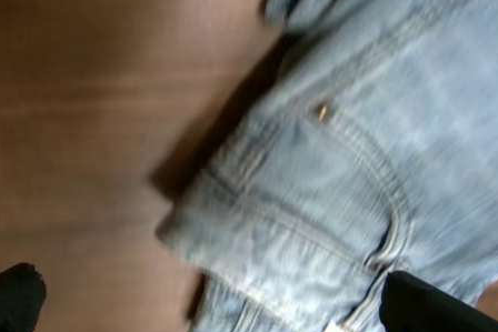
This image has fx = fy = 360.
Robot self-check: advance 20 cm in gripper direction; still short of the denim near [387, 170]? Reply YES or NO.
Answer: NO
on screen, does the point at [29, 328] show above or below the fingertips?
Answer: The point at [29, 328] appears below the fingertips in the frame.
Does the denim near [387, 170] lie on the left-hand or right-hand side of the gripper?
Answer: Right for the denim near [387, 170].
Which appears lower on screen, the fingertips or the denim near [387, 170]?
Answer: The fingertips are lower in the picture.
